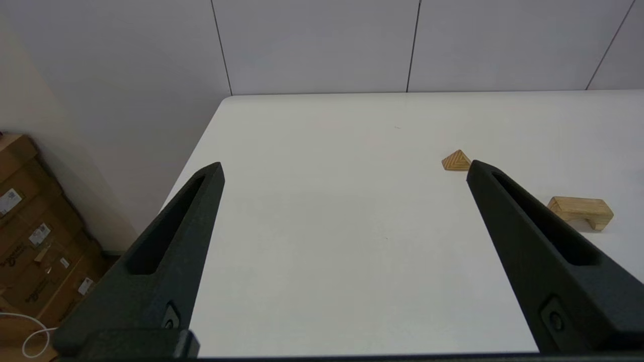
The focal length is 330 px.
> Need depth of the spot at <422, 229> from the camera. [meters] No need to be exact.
Looks like 0.42 m.
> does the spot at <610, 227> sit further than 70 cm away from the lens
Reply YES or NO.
NO.
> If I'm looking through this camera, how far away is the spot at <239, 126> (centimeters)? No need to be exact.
Depth: 63 cm.
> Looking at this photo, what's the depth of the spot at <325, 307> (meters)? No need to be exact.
Looks like 0.34 m.
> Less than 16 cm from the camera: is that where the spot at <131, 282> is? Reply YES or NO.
YES.
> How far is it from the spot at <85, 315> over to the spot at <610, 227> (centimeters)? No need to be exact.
The distance is about 55 cm.
